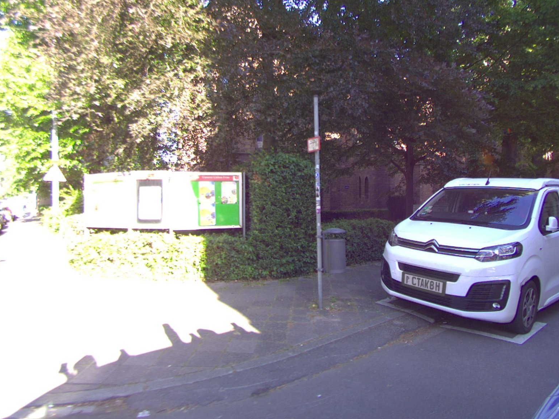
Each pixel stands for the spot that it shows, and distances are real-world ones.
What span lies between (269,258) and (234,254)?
0.67 m

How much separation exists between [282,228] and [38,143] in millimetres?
16304

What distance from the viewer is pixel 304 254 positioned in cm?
707

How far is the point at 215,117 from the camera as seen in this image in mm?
5810

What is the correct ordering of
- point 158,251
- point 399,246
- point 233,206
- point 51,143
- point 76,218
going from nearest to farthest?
point 399,246 → point 158,251 → point 233,206 → point 76,218 → point 51,143

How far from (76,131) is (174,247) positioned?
1484 centimetres

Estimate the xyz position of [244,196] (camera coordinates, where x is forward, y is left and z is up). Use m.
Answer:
(7.33, 0.71, 0.26)

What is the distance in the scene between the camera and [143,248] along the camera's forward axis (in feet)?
21.7

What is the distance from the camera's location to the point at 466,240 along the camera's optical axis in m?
4.37

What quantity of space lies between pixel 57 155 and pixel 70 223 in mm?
11693

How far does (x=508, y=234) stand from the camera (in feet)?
13.9

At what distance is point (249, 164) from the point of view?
7.31 meters

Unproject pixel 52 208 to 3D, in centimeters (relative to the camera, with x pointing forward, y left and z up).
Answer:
(1636, 1027, 4)

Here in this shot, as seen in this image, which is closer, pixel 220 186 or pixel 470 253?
pixel 470 253

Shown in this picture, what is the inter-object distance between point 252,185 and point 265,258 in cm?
139

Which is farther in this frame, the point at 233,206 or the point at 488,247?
the point at 233,206

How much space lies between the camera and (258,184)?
6.65 meters

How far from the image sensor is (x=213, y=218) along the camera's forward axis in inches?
277

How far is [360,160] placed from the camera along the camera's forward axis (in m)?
18.3

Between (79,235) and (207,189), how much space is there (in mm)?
2890

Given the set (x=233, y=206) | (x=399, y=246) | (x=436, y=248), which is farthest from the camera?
(x=233, y=206)

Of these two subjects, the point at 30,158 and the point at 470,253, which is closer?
the point at 470,253

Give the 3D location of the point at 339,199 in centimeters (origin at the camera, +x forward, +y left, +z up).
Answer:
(2671, -451, 75)
